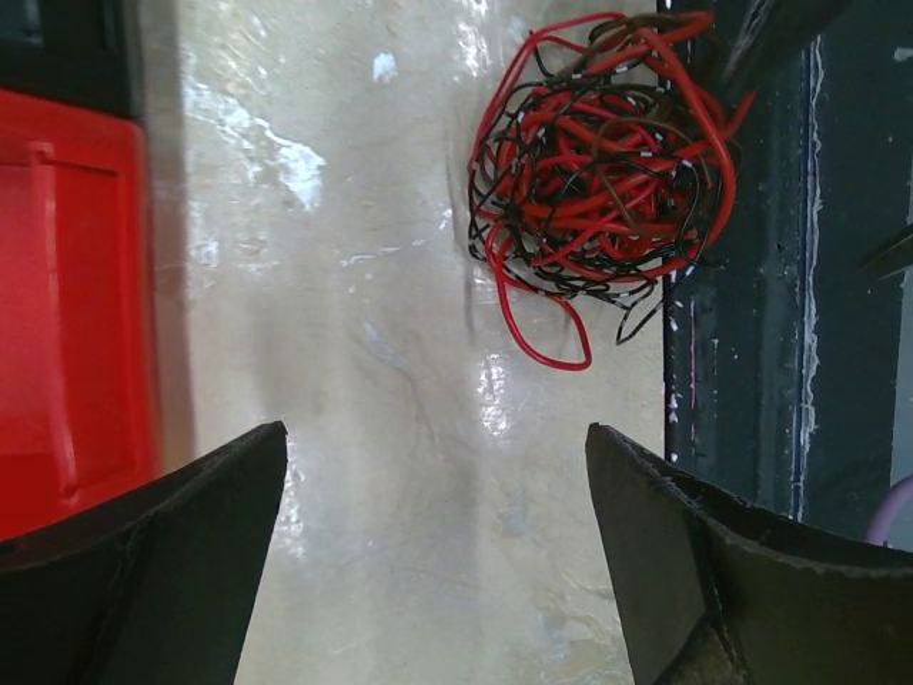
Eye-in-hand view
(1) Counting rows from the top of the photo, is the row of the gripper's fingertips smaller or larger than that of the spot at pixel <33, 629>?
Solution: The row number is smaller for the gripper's fingertips.
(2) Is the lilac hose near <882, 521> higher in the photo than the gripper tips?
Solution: No.
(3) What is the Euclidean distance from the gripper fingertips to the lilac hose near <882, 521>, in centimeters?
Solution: I estimate 22 centimeters.
